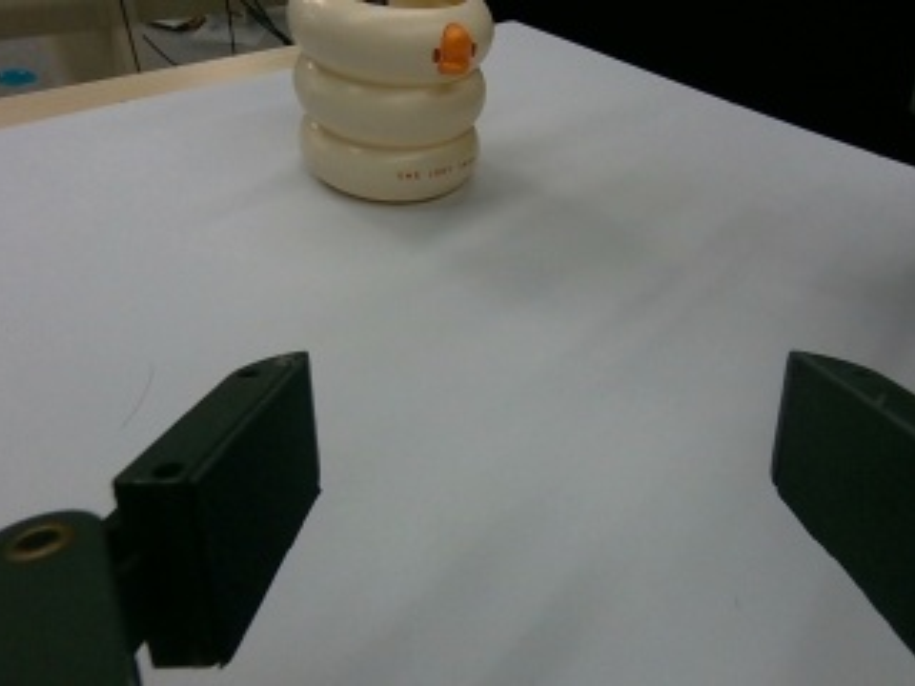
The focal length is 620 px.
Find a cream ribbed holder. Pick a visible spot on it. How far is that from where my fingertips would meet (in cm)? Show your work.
Where the fingertips would meet: pixel (550, 384), depth ≈ 11.4 cm
Cream ribbed holder: pixel (390, 78), depth ≈ 29.3 cm
Forward = object depth − fingertip depth = 29.3 − 11.4 = 17.9 cm
Right of the fingertips ≈ -6.0 cm
Down from the fingertips ≈ -13.3 cm
Total distance = √(forward² + right² + down²) = √(17.9² + (-6.0)² + (-13.3)²) = 23.1 cm
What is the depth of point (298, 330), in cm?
26.3
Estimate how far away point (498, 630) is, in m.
0.180
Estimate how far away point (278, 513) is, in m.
0.085
